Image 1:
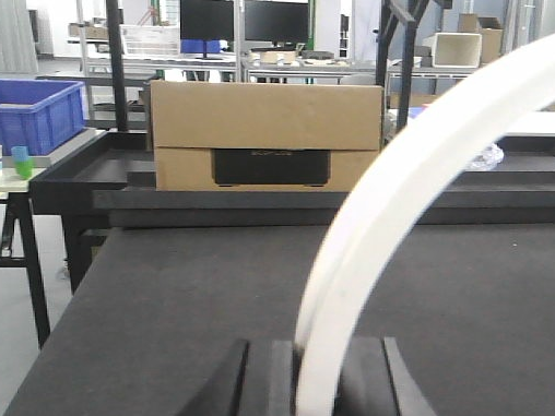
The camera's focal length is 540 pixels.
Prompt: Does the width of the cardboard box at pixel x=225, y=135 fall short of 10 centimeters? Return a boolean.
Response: false

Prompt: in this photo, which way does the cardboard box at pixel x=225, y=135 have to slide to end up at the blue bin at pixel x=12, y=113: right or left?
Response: left

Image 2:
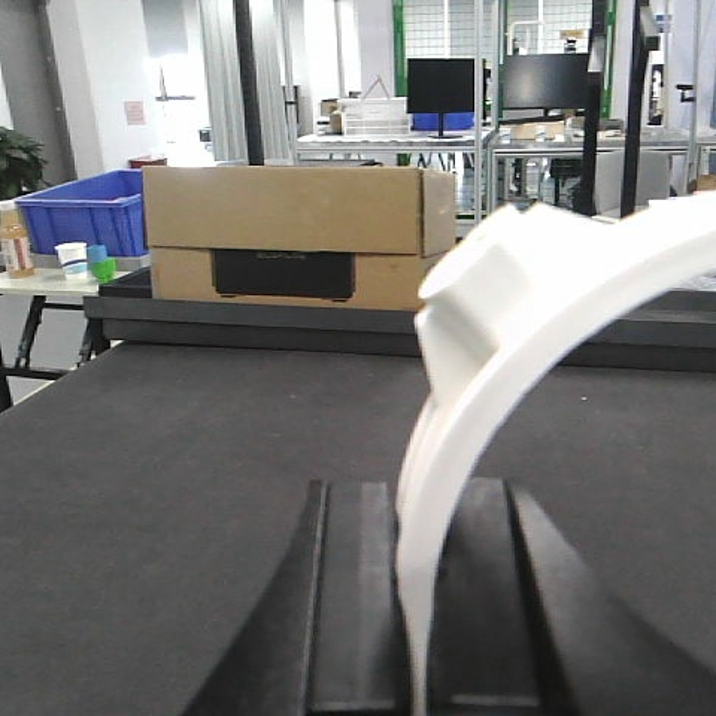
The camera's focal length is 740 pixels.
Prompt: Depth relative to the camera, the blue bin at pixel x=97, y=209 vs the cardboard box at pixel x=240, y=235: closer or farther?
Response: farther

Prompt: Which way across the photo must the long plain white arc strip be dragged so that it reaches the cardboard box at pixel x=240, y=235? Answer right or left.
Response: left

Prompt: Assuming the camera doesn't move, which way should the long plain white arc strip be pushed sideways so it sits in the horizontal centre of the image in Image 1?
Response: left

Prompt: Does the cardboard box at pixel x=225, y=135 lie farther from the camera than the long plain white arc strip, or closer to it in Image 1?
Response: farther

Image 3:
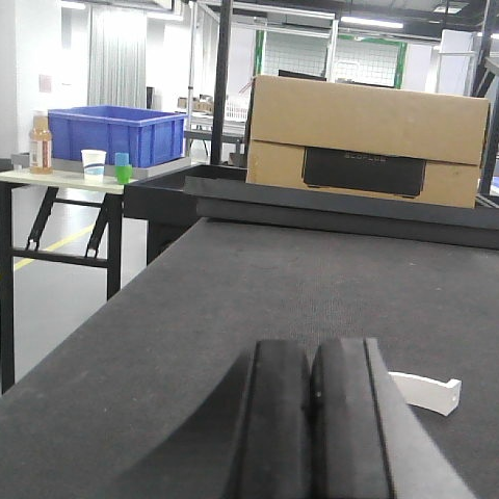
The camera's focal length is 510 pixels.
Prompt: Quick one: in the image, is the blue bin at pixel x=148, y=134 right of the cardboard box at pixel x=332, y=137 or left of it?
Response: left

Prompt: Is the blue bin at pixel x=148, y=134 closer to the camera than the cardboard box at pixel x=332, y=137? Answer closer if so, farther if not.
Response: farther

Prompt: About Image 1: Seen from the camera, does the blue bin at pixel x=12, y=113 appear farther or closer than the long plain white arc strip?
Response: farther

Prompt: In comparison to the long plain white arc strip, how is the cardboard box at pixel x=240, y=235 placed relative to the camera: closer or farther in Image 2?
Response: farther

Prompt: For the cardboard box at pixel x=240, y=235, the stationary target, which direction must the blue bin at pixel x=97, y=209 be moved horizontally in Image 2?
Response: right

